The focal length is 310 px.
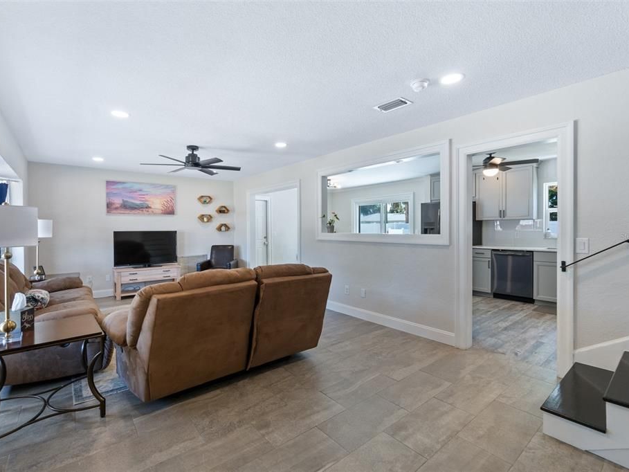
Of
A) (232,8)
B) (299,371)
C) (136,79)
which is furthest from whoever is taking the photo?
(299,371)

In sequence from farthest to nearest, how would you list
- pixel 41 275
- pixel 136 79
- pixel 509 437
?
pixel 41 275, pixel 136 79, pixel 509 437

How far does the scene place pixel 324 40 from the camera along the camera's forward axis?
1934 millimetres

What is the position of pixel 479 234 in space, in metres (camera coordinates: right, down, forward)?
(3.19, -0.02, 6.19)

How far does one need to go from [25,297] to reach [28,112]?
1.85m

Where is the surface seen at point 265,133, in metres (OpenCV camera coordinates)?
(-0.60, -1.24, 3.77)

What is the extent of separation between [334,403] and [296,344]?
73cm

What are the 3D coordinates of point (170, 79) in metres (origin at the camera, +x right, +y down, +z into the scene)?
(-1.11, -1.20, 2.37)

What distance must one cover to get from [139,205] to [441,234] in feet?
18.6

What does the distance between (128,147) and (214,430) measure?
12.8 ft

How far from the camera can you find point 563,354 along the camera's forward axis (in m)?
2.72

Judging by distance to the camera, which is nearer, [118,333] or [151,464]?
[151,464]

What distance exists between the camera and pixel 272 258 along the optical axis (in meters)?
7.99

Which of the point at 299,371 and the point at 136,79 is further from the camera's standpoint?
the point at 299,371

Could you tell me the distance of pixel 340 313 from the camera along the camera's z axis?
4741mm

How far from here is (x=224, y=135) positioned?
384cm

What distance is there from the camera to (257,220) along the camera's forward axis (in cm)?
757

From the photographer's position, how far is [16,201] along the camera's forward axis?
456 cm

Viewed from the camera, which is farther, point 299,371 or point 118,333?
point 299,371

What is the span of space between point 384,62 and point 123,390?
3200 millimetres

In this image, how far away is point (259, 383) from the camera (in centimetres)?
262

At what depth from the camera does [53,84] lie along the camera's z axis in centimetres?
237

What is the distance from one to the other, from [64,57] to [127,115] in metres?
1.07
